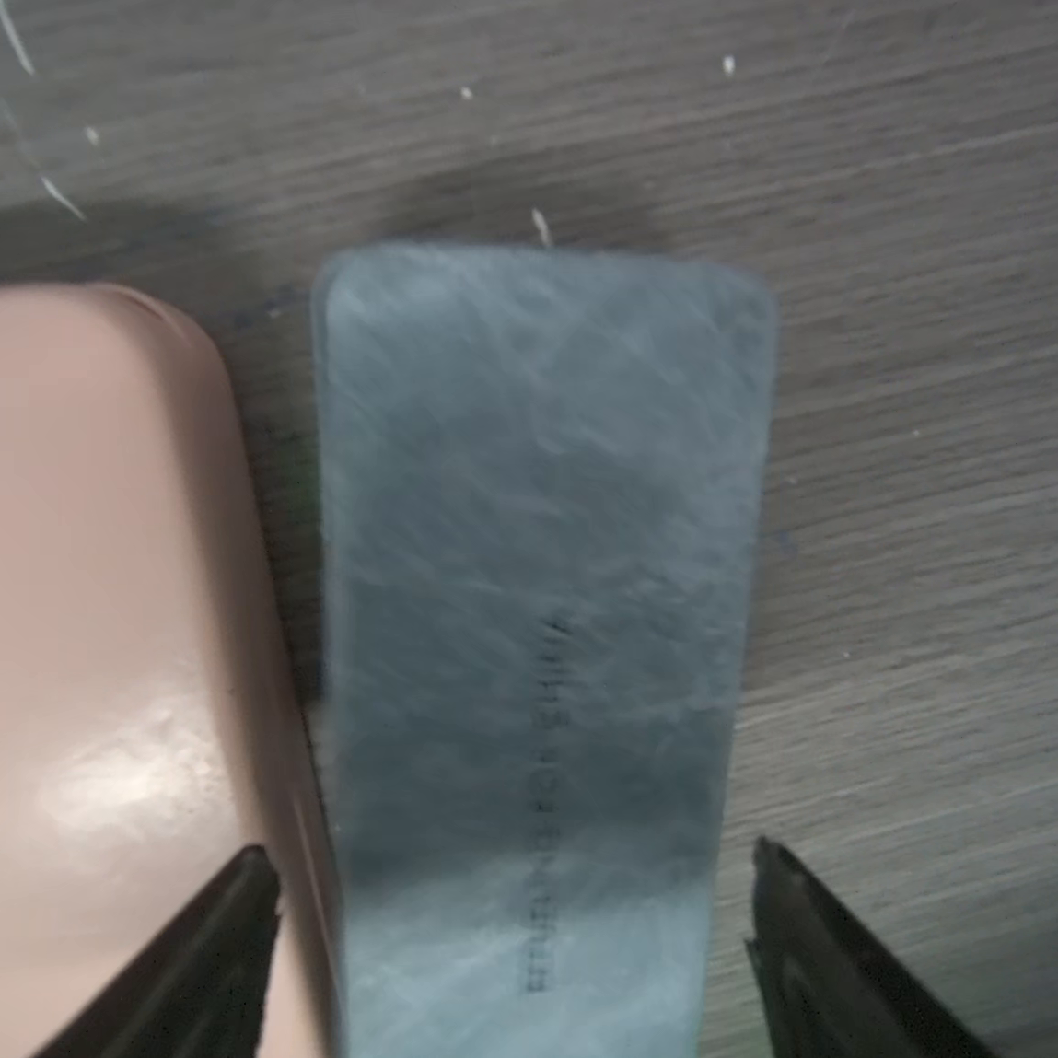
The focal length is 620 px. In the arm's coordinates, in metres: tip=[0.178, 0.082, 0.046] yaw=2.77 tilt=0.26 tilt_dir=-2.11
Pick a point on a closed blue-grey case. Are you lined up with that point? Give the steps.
Closed blue-grey case: pixel (537, 587)
Where the gripper would land: (537, 873)
Gap right in the picture: about -0.001 m
Gap up in the picture: about 0.043 m
Picture right, in the arm's axes = (cos(yaw), sin(yaw)) = (cos(2.77), sin(2.77)) = (-0.932, 0.363)
Picture up, in the arm's axes = (-sin(yaw), cos(yaw)) = (-0.363, -0.932)
Move = gap right * picture right + gap up * picture up = -0.001 * (-0.932, 0.363) + 0.043 * (-0.363, -0.932) = (-0.015, -0.040) m
New position = tip + move = (0.178, 0.082) + (-0.015, -0.040) = (0.163, 0.042) m
Distance to move = sqrt((-0.015)^2 + (-0.040)^2) = 0.043 m
Lined up (within 0.02 m)? 0.043 >= 0.02, so no
